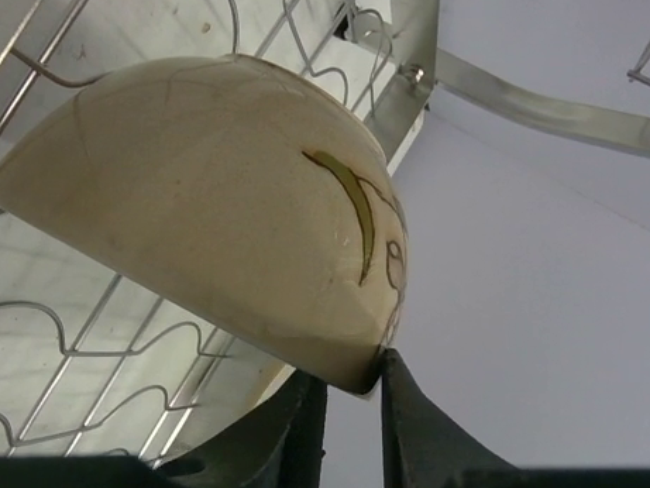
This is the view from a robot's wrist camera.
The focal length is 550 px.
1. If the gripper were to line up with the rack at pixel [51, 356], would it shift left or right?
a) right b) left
b
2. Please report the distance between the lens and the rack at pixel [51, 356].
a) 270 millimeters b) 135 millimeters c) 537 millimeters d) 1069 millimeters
a
